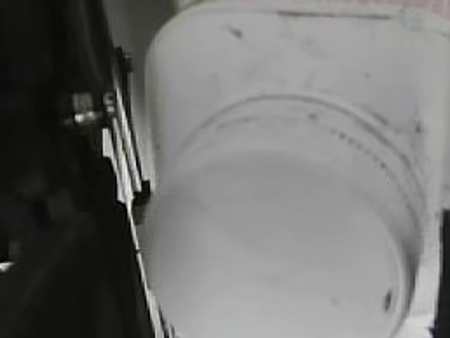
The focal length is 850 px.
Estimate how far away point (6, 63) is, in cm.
16.3
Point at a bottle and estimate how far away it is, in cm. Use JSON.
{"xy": [327, 89], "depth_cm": 12.3}
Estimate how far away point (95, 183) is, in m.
0.190
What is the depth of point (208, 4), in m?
0.137
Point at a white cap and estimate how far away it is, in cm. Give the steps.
Position in the image: (283, 225)
Edge pixels: (153, 210), (416, 265)
Span in pixels = √((416 - 153)² + (265 - 210)²) = 269 px
True span ≈ 3.5 cm
Distance = focal length × true span / span in pixels = 850 × 3.5 / 269 = 11.1 cm
